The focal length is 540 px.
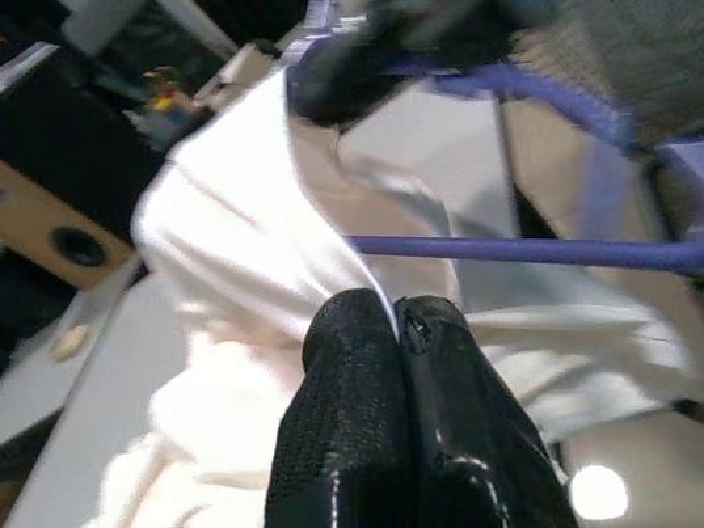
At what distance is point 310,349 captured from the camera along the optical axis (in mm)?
77

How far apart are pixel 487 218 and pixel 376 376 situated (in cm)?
32.4

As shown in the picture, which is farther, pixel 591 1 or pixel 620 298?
pixel 591 1

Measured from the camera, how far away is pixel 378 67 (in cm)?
21.1

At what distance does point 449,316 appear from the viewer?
8.2 centimetres

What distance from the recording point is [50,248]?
1.01 m

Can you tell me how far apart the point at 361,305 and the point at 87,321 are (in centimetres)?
98.0

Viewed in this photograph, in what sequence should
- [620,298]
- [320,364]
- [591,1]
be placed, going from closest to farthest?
[320,364] < [620,298] < [591,1]

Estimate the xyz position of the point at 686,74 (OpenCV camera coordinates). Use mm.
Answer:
(281, -160, 457)

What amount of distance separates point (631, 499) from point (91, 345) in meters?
0.91

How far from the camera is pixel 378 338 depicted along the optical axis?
0.07 metres

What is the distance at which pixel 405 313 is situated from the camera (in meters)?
0.08

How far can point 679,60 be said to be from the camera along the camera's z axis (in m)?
0.45

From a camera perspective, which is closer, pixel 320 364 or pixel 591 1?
pixel 320 364

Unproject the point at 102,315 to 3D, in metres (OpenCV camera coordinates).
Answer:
(-0.425, 0.088, 0.898)

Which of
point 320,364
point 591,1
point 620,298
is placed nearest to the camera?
point 320,364

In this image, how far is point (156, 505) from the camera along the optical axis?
1.158ft

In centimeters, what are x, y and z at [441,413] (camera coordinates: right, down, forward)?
(1.0, 1.7, 6.2)

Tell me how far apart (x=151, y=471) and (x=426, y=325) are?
1.200ft

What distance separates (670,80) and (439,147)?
8.12 inches

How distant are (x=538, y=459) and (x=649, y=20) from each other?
471mm

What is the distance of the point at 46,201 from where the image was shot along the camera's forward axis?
930 millimetres
